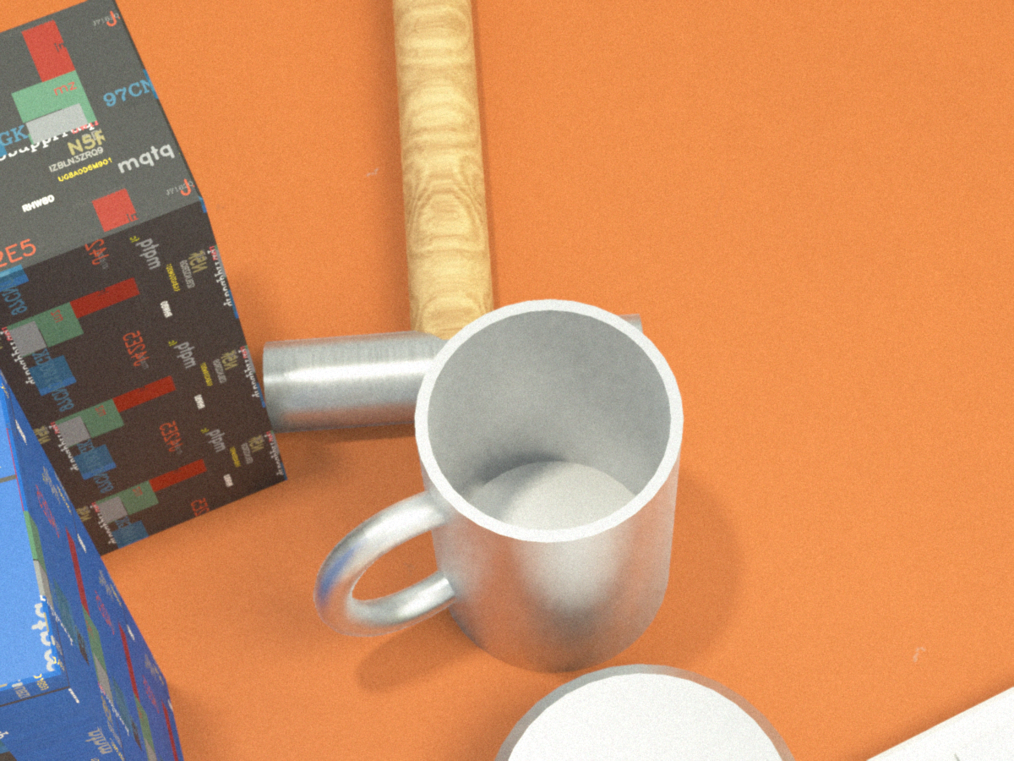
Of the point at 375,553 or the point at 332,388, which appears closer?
the point at 375,553

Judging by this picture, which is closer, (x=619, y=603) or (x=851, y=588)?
(x=619, y=603)

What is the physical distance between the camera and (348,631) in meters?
0.577

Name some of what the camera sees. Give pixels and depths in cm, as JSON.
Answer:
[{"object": "mug", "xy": [537, 460], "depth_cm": 63.6}]

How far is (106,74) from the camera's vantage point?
20.20 inches

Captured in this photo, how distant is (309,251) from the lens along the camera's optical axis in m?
0.676

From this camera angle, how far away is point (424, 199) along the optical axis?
655 mm

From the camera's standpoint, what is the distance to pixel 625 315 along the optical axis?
0.639m

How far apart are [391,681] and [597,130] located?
0.630 feet

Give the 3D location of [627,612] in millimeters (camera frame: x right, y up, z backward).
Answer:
(33, -63, -588)

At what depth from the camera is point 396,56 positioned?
68.9 centimetres

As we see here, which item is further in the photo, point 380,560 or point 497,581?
point 380,560

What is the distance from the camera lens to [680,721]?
56.9 centimetres

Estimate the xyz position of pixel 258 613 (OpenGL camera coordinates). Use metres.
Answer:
(-0.071, -0.067, -0.624)

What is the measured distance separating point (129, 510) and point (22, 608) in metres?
0.200

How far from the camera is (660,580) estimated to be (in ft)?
1.961

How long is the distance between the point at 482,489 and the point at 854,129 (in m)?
0.171

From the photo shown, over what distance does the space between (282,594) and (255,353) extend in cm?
7.8
